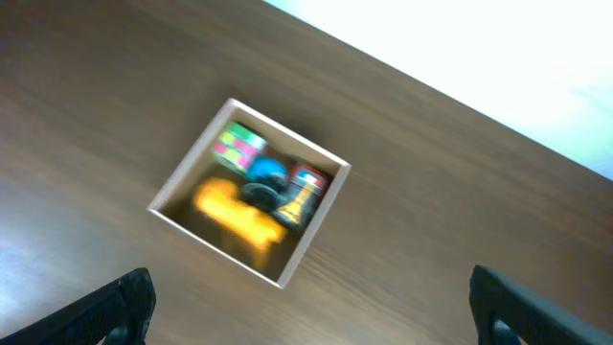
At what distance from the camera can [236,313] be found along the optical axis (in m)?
0.447

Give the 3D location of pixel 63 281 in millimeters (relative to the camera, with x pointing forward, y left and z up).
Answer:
(433, 338, -155)

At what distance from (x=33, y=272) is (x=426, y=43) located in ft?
2.311

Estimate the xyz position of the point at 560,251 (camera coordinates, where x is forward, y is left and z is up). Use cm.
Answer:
(53.5, -44.7, -13.9)

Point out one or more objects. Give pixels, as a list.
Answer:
- container [214,242]

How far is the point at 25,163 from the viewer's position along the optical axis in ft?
1.561

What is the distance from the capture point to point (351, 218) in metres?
0.510

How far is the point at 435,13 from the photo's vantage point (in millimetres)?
485

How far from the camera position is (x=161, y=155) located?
50.5cm

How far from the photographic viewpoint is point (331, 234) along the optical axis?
19.58 inches

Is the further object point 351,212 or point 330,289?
point 351,212

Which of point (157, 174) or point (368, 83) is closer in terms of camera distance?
point (157, 174)

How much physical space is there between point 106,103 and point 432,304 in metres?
0.624

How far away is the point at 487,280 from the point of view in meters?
0.084

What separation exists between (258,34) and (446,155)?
42.3 centimetres

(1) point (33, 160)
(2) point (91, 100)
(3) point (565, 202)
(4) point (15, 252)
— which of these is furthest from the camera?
(3) point (565, 202)

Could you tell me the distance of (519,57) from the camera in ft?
1.583

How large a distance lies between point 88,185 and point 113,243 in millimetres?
102
